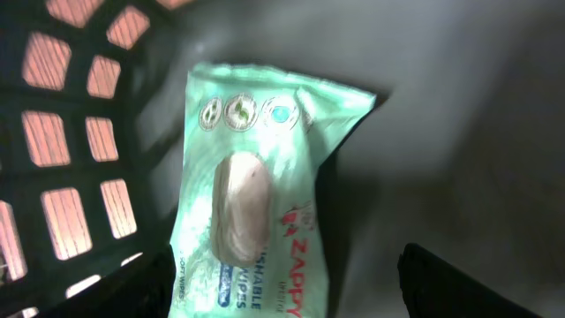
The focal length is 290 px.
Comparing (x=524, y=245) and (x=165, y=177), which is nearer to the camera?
(x=524, y=245)

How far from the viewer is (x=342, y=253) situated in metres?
0.132

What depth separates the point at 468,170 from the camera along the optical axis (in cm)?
11.9

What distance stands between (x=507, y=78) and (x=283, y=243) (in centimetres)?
11.2

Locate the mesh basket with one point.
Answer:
(79, 141)

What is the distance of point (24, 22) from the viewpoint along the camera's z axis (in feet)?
0.307

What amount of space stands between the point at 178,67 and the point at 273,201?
0.085 m

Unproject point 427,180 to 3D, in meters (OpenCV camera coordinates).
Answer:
(0.061, 0.009, 0.123)

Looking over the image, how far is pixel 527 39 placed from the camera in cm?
11.3

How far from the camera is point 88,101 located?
4.79 inches

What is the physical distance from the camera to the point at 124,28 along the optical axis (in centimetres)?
12.0

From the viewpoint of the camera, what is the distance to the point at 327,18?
0.419 feet

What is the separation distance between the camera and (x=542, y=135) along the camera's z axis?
11.3 cm

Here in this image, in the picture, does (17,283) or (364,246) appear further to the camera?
(364,246)

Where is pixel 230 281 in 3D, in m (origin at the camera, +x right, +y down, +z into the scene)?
(-0.021, 0.048, 0.112)

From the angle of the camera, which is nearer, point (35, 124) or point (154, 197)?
point (35, 124)

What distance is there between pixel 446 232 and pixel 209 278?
0.330 ft
